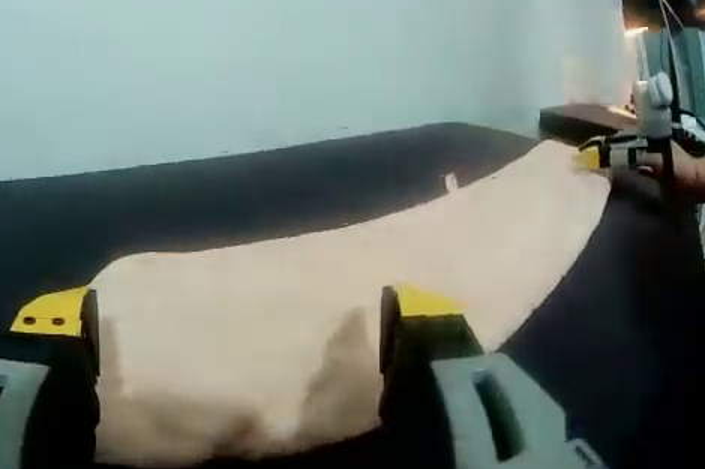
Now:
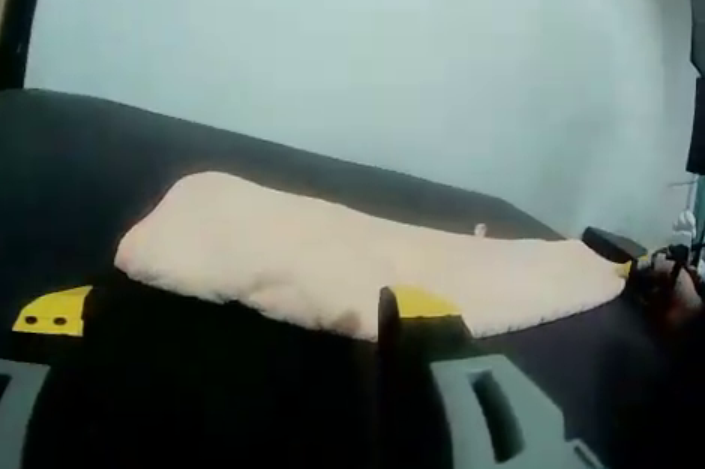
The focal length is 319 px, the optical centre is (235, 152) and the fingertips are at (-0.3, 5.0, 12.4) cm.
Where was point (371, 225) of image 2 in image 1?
[337, 241]
